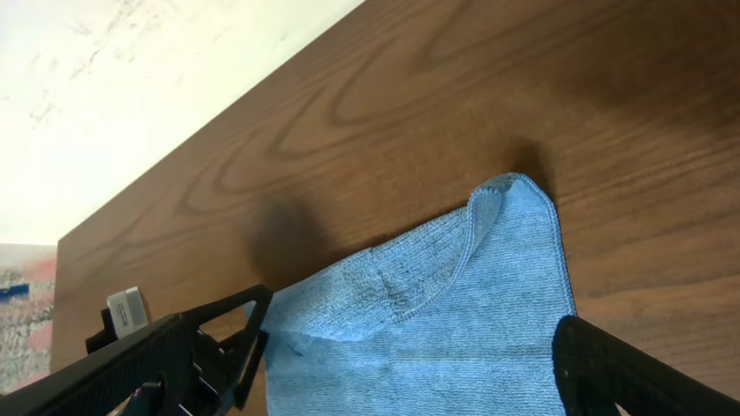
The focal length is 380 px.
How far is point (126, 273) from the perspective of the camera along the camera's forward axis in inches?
24.25

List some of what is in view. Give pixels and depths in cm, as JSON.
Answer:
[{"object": "cloth", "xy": [463, 312], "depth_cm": 27.9}]

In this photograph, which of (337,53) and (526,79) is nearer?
(526,79)

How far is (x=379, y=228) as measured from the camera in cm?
33.4

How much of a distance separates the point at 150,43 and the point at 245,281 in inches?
11.28

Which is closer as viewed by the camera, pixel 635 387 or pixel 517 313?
pixel 635 387

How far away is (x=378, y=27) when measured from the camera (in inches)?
14.50

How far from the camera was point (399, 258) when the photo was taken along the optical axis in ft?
0.98

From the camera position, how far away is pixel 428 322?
0.29 meters

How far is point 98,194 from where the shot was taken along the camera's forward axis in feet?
2.29

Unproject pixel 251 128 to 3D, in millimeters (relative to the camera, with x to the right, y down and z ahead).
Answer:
(-143, -96, 465)

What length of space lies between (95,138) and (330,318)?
0.47 meters

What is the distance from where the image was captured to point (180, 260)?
52.3 cm

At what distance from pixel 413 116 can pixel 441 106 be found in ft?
0.09

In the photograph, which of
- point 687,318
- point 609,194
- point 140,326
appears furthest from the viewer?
point 140,326

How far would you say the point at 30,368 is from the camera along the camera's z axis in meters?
0.92

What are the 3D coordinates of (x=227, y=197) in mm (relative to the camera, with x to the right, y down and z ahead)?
(-178, -12, 477)

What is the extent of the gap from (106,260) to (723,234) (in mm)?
815
